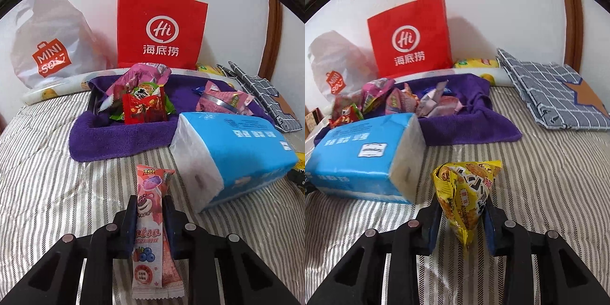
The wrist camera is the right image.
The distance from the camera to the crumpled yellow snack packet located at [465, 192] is 83 millimeters.
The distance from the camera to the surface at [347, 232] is 105 millimeters.
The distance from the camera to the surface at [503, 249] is 60 millimeters.
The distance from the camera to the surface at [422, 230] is 72 millimeters.
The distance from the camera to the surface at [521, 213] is 116 millimeters.
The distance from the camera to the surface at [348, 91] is 348 millimeters.
